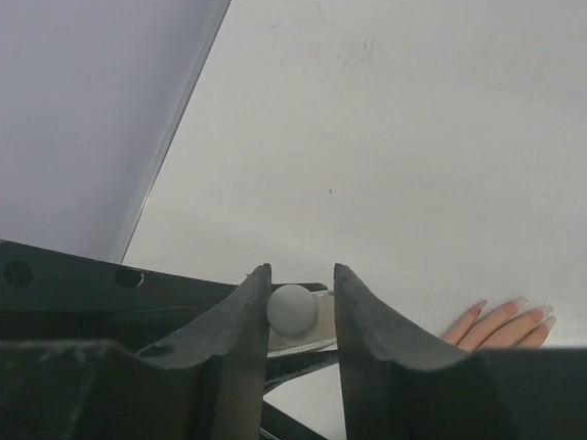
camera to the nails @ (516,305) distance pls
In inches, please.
15.3 in
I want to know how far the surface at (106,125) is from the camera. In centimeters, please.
63.1 cm
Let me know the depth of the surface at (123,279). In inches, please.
5.4 in
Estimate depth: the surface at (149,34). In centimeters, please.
64.6 cm
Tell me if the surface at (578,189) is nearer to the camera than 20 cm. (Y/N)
N
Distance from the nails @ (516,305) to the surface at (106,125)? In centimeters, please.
61.5 cm
